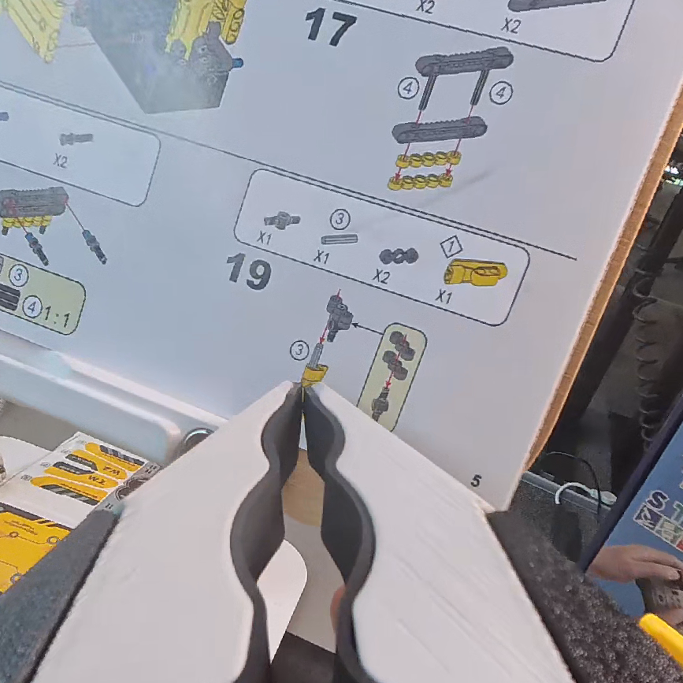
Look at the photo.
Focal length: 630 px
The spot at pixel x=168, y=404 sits 0.159 m from the camera.
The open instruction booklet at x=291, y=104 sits 0.166 m from the camera.
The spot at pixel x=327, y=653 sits 0.291 m from the camera.
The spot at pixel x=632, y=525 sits 0.342 m from the camera.
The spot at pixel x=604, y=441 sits 1.971 m from the camera.
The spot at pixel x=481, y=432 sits 0.150 m from the camera.
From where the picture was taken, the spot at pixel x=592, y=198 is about 0.151 m away.
